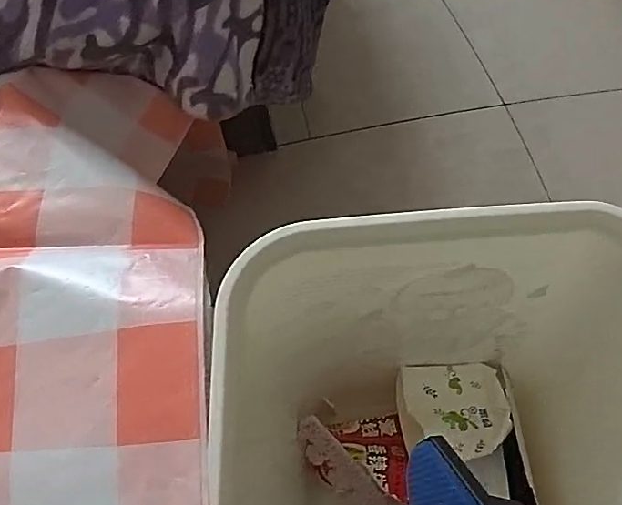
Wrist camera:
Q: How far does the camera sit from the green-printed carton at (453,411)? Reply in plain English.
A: In this image, the depth of the green-printed carton at (453,411) is roughly 400 mm.
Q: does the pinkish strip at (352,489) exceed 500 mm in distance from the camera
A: no
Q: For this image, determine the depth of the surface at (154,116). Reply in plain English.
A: The range from the camera to the surface at (154,116) is 457 mm.
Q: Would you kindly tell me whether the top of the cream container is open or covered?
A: The top is open.
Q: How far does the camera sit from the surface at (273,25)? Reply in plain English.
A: Looking through the camera, the surface at (273,25) is about 423 mm away.
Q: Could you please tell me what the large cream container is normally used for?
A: It is normally used for holding rubbish.
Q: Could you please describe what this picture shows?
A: The picture looks down at a cream bin holding a few discarded wrappers and a blue object, beside an orange-and-white checked cloth, with purple patterned fabric and a tiled floor behind.
